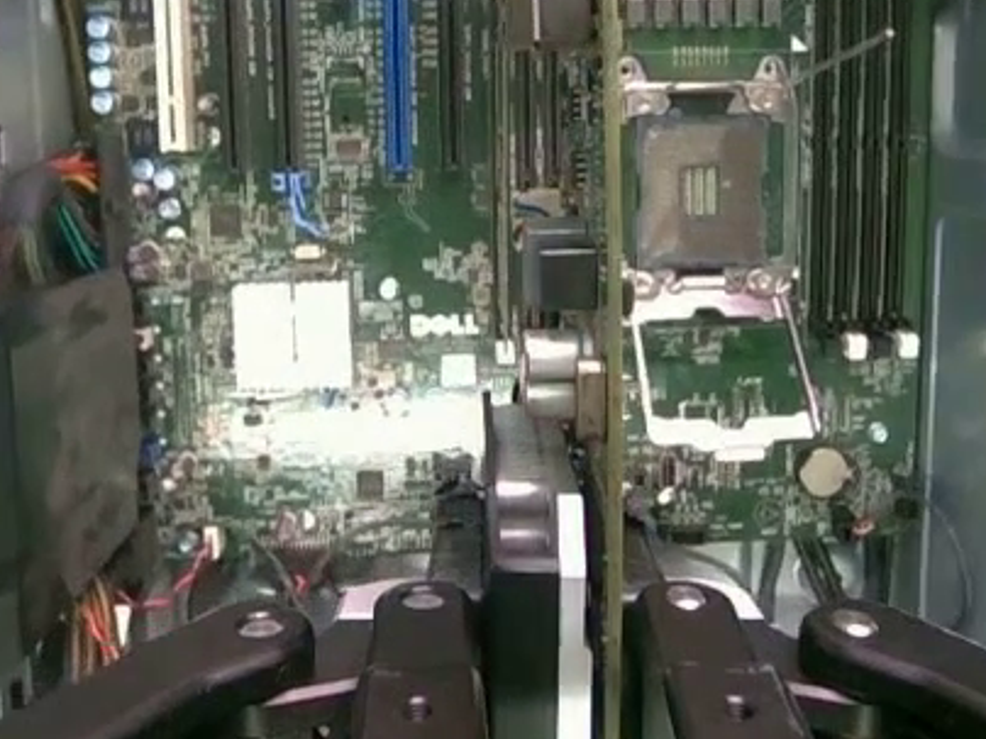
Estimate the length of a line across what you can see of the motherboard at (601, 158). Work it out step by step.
Real size ≈ 30.1 cm
Edges: (131, 191), (922, 137)
Size in pixels = √((922 − 131)² + (191 − 137)²) = 793 px
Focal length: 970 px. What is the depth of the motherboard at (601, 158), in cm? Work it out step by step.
Depth = focal length × real size / size in pixels = 970 × 30.1 / 793 = 36.8 cm
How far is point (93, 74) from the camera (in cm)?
35.0
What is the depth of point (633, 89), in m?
0.364
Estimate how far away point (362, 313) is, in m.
0.370
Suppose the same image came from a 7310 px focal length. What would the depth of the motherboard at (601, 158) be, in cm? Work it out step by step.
Depth = focal length × real size / size in pixels = 7310 × 30.1 / 793 = 277.5 cm
